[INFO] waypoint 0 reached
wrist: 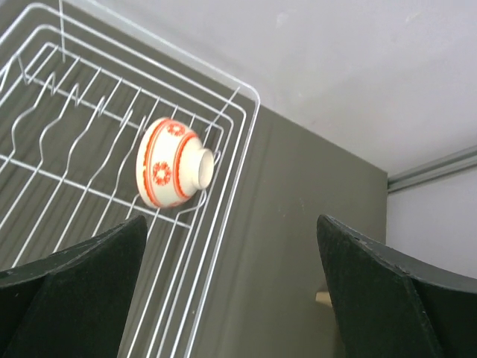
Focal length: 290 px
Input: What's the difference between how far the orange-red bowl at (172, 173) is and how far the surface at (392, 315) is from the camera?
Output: 9.7 inches
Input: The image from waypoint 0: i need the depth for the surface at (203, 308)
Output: 15.7 inches
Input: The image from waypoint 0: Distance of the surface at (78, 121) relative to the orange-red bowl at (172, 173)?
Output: 7.1 inches
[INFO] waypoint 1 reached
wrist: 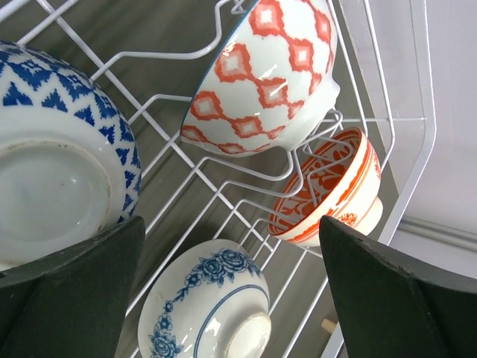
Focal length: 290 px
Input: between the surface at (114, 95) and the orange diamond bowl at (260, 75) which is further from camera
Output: the surface at (114, 95)
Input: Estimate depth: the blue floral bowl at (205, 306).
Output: 7.8 inches
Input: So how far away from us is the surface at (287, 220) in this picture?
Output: 10.6 inches
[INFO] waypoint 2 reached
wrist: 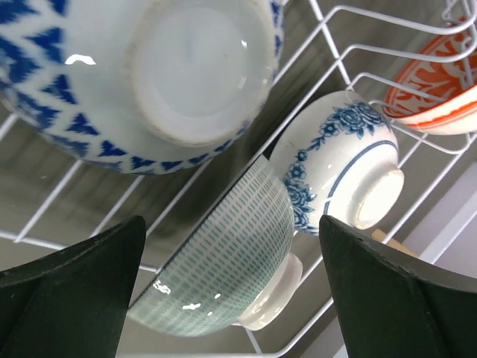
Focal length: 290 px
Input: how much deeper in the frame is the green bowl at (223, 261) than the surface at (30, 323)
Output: 2.8 inches
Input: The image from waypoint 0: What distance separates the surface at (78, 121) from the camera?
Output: 15.7 inches
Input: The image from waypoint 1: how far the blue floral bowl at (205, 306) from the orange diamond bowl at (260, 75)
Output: 6.0 inches
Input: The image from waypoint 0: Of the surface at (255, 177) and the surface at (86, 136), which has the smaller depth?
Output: the surface at (86, 136)
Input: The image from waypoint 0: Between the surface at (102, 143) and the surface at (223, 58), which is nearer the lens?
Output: the surface at (102, 143)
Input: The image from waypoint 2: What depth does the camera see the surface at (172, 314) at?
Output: 5.2 inches
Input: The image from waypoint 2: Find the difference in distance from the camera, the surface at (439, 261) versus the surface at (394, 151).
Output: 12.4 inches
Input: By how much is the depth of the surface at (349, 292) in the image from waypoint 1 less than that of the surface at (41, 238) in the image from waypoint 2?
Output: 2.2 inches
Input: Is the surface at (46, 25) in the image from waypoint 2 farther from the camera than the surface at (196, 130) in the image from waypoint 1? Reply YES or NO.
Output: NO
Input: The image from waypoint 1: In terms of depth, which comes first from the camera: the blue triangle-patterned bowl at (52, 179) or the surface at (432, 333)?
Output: the surface at (432, 333)
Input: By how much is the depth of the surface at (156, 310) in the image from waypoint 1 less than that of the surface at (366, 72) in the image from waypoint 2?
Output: 1.4 inches
